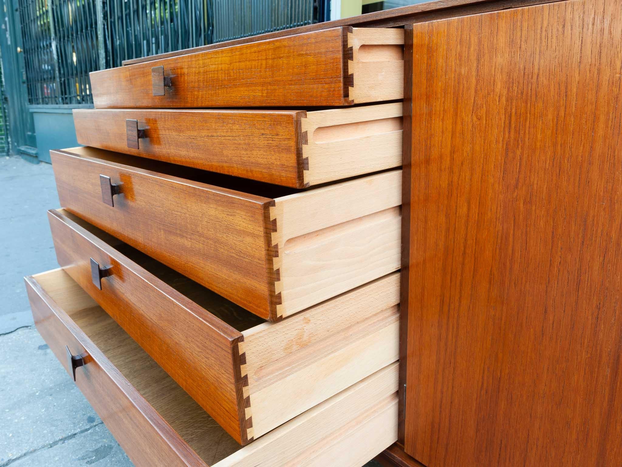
| range to the surface at (550,365) | 79.2 centimeters |
| depth at the dovetail joint at (245,391) | 79.8 centimeters |
| the surface at (592,238) camera range | 74.0 centimeters |
| Distance (the surface at (620,183), the dovetail joint at (245,391)) | 50.1 centimeters |
| range to the surface at (620,183) | 71.3 centimeters |
| the surface at (316,138) depth estimate | 79.7 centimeters |
| distance from the surface at (316,138) to the surface at (550,365) | 40.1 centimeters |
